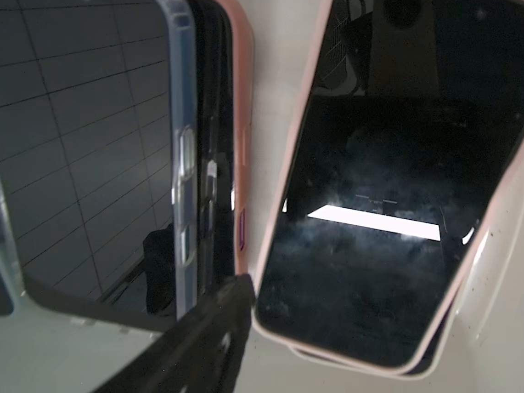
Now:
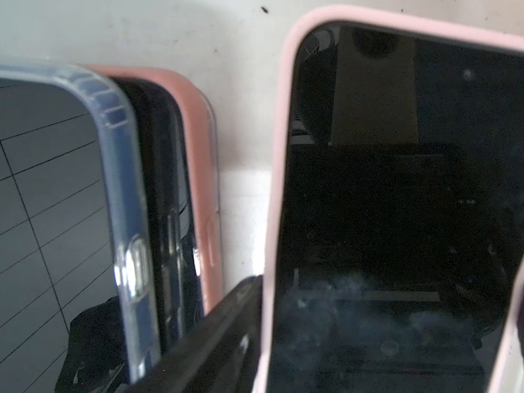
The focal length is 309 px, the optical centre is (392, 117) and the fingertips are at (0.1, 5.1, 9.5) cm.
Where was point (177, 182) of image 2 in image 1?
[224, 88]
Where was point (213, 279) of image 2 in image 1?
[243, 176]
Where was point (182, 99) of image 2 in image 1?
[233, 16]
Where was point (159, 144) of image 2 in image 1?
[210, 55]
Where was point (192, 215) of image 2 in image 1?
[232, 119]
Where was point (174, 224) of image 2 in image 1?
[215, 125]
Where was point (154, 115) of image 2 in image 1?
[207, 29]
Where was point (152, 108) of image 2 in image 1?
[206, 23]
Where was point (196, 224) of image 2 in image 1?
[234, 127]
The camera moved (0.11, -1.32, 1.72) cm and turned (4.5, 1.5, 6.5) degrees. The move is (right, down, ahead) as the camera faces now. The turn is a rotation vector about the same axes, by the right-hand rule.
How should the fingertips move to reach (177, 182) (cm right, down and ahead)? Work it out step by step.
Same point in image 1: (224, 88)
Lens distortion: small, but non-square pixels can throw off triangulation
Estimated depth ≈ 9.9 cm
Right of the camera ≈ -6.9 cm
Down from the camera ≈ 1.9 cm
Offset = (right, down, depth) - fingertips = (-6.9, 1.9, 9.9) - (0.1, 5.1, 9.5) = (-7.0, -3.2, 0.4) cm
If I closed now, would that point be between the fingertips? no
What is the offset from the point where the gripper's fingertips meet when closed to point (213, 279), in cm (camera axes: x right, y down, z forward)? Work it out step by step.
Same point in image 1: (243, 176)
Lens distortion: small, but non-square pixels can throw off triangulation
Estimated depth ≈ 11.6 cm
Right of the camera ≈ -6.7 cm
Down from the camera ≈ 5.7 cm
Offset = (right, down, depth) - fingertips = (-6.7, 5.7, 11.6) - (0.1, 5.1, 9.5) = (-6.8, 0.6, 2.1) cm
If I closed now, would that point be between the fingertips? no
